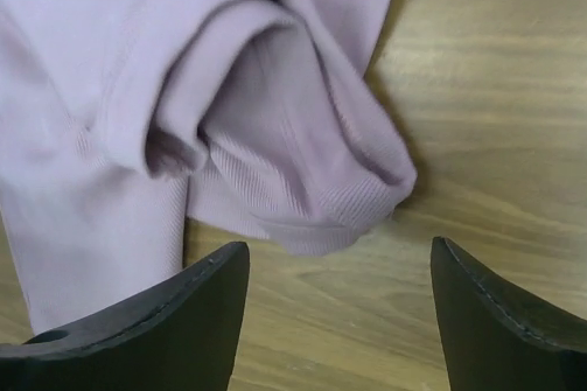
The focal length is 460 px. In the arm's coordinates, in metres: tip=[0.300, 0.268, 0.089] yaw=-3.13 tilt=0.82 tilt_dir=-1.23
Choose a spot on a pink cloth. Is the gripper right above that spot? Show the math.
Pink cloth: pixel (174, 54)
Spot straight below the gripper: (378, 225)
Gap right in the image ≈ -0.064 m
Gap up in the image ≈ 0.068 m
Image right, in the arm's axes = (cos(yaw), sin(yaw)) = (cos(-3.13), sin(-3.13)) = (-1.000, -0.012)
Image up, in the arm's axes = (-sin(yaw), cos(yaw)) = (0.012, -1.000)
Move = gap right × image right + gap up × image up = -0.064 × (-1.000, -0.012) + 0.068 × (0.012, -1.000) = (0.065, -0.067) m
Target = tip + move = (0.300, 0.268) + (0.065, -0.067) = (0.365, 0.201) m
Distance to move = √(0.065² + (-0.067)²) = 0.093 m
Lined up (within 0.02 m)? 0.093 ≥ 0.02, so no
